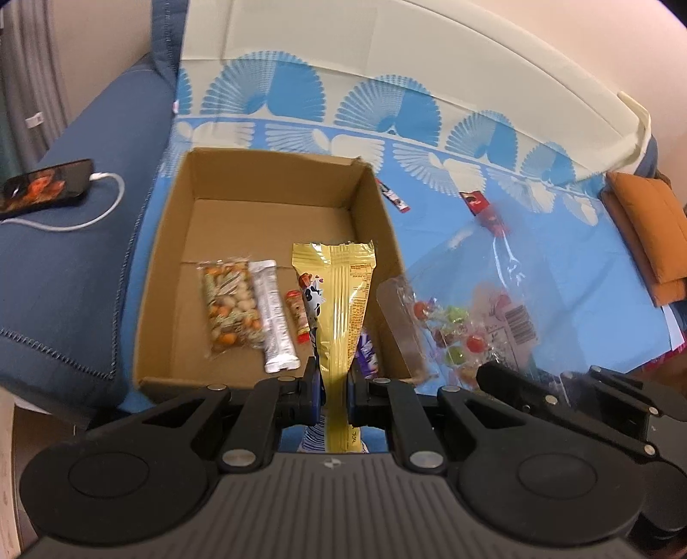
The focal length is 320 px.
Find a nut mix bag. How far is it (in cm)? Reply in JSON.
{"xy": [230, 308], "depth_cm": 36.9}
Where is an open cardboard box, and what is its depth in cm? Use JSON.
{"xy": [275, 172], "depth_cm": 45.8}
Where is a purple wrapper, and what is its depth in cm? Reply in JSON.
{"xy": [367, 357], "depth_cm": 36.8}
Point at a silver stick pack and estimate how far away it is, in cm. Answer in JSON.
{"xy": [275, 318], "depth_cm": 39.1}
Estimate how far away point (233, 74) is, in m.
0.530
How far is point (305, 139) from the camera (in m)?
0.625
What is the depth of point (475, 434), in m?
0.063
